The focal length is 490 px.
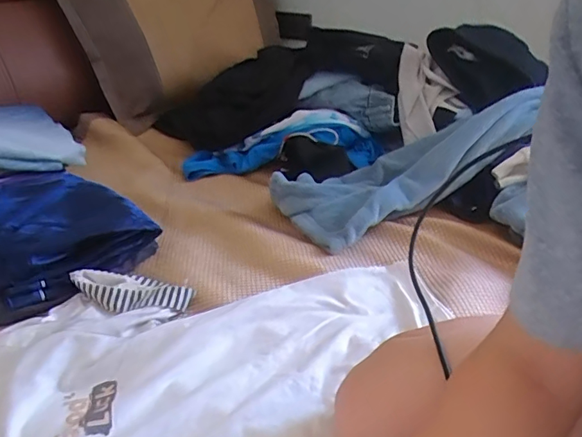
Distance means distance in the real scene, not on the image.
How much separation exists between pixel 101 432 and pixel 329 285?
0.322m

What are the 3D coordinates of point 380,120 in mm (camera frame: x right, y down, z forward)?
(174, -191, 951)

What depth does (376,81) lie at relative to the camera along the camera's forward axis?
3.320 ft

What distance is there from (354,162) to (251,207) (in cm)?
24.2

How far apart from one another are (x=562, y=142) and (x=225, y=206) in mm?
666

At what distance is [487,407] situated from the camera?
1.037ft

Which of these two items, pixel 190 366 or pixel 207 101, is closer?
pixel 190 366

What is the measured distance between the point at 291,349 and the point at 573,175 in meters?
0.389

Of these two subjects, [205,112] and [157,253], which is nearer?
[157,253]

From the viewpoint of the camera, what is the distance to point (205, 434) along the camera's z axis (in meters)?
0.472

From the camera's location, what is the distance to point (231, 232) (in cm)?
79.3

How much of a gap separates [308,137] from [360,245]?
11.58 inches

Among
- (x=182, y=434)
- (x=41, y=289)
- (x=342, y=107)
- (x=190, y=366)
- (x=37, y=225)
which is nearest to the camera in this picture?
(x=182, y=434)

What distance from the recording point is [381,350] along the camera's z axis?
47.2 centimetres

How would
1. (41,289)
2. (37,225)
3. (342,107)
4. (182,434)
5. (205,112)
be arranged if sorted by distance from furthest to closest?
(205,112), (342,107), (37,225), (41,289), (182,434)

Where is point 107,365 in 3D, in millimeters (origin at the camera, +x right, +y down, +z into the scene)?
(-200, 160, 533)

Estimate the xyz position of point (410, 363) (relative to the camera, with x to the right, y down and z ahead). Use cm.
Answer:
(10.2, 12.4, 41.9)

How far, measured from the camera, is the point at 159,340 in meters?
0.556

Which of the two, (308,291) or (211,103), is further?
(211,103)

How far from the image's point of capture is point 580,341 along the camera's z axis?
11.52 inches

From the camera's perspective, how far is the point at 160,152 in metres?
1.083

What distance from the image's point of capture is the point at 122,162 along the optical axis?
102.1 centimetres

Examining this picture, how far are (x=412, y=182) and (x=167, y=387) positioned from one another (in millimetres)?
507
